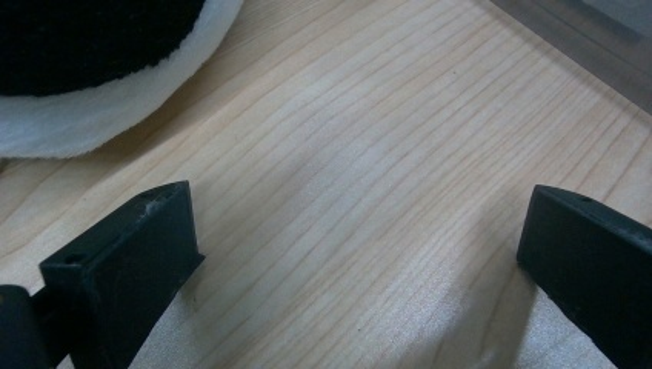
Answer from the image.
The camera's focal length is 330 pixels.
Which is closer: the surface at (126, 305), the surface at (320, 177)?
Answer:
the surface at (126, 305)
How far is the surface at (375, 239) to the surface at (425, 80)? [centimetres]
Answer:
6 centimetres
Has the surface at (375, 239) got more than 20 centimetres of space between it and the camera?
Answer:
no
Find the distance between the surface at (82, 156) and the camera. [centimetres]
Answer:
11 centimetres
Estimate the distance from the camera to the surface at (477, 323). [centimetres]
Answer:
9 centimetres
What's the distance to the surface at (317, 289) from the camera position? [centimetres]
Answer:
9 centimetres
How far is the surface at (425, 80) from where the picture was taken? [centimetres]
Answer:
12 centimetres
Taking depth into account, what's the distance between the surface at (317, 289) and the surface at (82, 156)? [centimetres]
Answer:
9 centimetres
